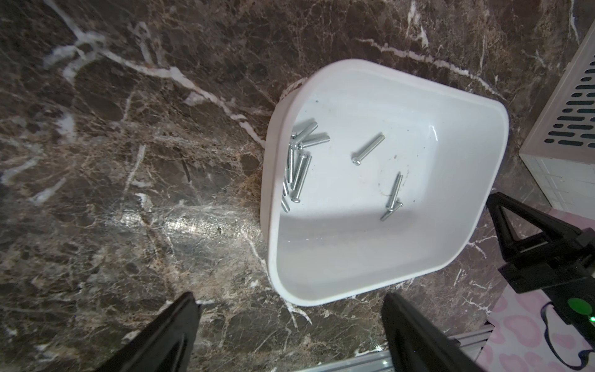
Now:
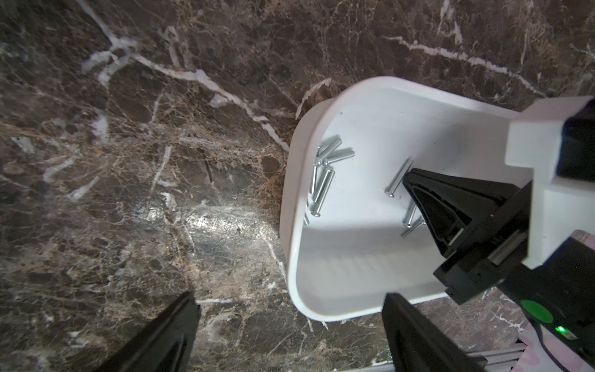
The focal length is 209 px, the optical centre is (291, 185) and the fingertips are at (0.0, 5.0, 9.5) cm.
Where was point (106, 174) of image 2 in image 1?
[74, 175]
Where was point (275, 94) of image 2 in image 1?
[252, 92]
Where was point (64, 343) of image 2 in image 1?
[31, 358]
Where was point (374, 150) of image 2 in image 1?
[350, 137]
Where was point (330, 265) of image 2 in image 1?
[313, 252]
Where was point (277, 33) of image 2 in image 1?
[252, 33]
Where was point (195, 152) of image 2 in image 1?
[171, 150]
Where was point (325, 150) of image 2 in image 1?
[301, 133]
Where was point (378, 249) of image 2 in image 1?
[360, 235]
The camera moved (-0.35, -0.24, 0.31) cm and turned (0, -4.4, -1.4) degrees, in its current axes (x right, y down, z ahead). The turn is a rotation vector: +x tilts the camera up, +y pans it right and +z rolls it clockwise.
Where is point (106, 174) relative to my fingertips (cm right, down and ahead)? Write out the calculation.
Same point in image 1: (74, 175)
Lens distortion: small
With the camera's turn undone = (74, 175) rotated by (0, 4.4, 1.4) degrees = (105, 171)
Shift in y = 171 - 174 = -3 px, too small to triangulate
Depth ~ 14.0 cm
Right of the camera = (x - centre x) * depth / focal length = (106 - 291) * 14.0 / 209 = -12.4 cm
Down from the camera = (y - centre y) * depth / focal length = (174 - 185) * 14.0 / 209 = -0.7 cm
Offset = (right, down, depth) - fingertips = (-12.4, -0.7, 14.0) - (0.0, 5.0, 9.5) = (-12.4, -5.7, 4.5) cm
Between the fingers? no
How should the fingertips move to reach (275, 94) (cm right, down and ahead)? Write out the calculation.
Same point in image 1: (252, 92)
Lens distortion: small
With the camera's turn undone = (252, 92) rotated by (0, 4.4, 1.4) degrees = (271, 92)
Shift in x = 271 - 275 = -4 px, too small to triangulate
Depth ~ 16.0 cm
Right of the camera ~ -1.2 cm
Down from the camera ~ -6.6 cm
Offset = (right, down, depth) - fingertips = (-1.2, -6.6, 16.0) - (0.0, 5.0, 9.5) = (-1.2, -11.6, 6.5) cm
Between the fingers? no
